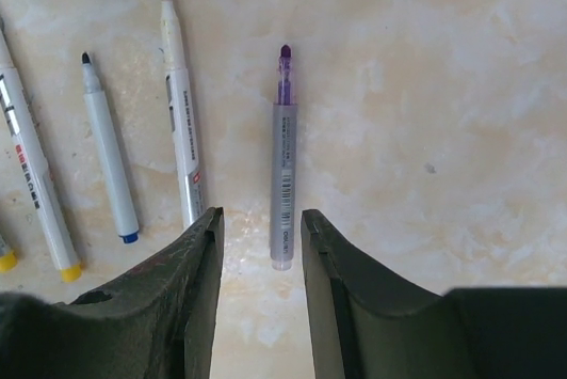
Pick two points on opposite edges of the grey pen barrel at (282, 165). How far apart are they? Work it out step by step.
Physical size ≈ 8.1 cm
Edges: (281, 269), (284, 106)
Size in the image = √((284 − 281)² + (269 − 106)²) = 163 px
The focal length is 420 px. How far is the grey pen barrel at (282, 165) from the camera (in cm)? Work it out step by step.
Distance = focal length × physical size ÷ size in the image = 420 × 8.1 ÷ 163 = 20.9 cm
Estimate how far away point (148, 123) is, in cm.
19.1
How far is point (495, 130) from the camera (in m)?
0.207
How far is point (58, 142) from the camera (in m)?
0.189
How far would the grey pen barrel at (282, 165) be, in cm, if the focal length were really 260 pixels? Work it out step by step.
Distance = focal length × physical size ÷ size in the image = 260 × 8.1 ÷ 163 = 12.9 cm
